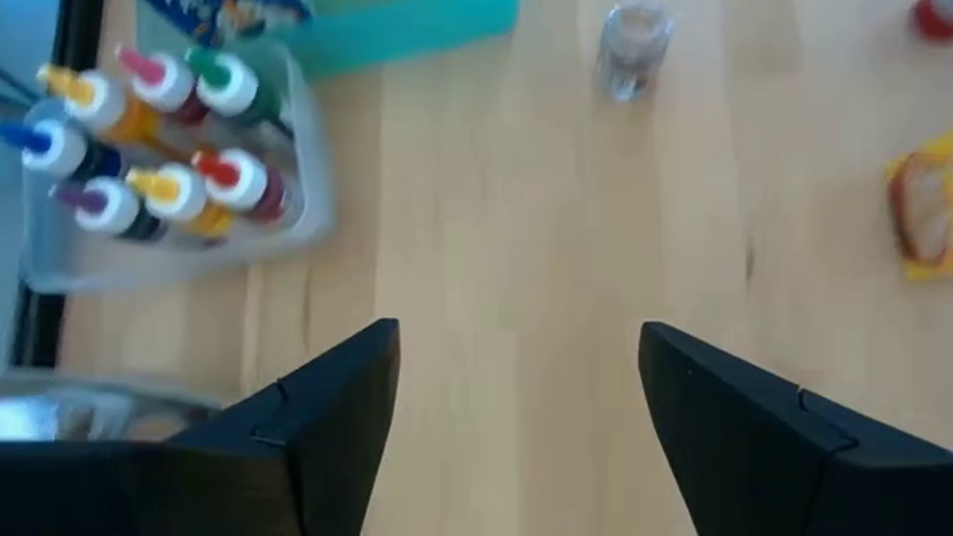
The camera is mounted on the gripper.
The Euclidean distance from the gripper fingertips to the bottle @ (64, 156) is 31.0 centimetres.
